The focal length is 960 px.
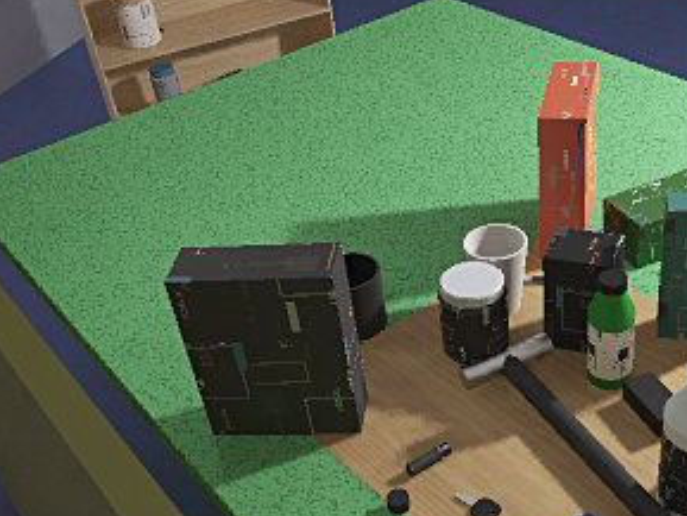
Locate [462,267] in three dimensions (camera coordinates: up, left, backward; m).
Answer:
(-0.011, -0.134, -1.088)

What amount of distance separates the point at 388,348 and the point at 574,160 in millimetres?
316

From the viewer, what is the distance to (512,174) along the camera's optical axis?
143.9cm

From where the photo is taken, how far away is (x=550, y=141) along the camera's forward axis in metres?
1.15

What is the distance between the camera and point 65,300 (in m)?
1.33

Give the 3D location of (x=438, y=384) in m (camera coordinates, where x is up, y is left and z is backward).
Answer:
(-0.142, -0.107, -1.078)

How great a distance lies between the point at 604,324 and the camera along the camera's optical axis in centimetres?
98.2

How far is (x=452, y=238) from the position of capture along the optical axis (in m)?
1.32

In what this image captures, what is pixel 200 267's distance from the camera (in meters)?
0.96

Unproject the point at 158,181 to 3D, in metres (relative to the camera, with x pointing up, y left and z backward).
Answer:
(0.118, 0.292, -1.571)

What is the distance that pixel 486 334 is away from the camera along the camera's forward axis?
1.06 metres

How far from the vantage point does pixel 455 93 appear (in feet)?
5.54

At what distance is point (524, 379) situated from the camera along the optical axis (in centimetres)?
102.8
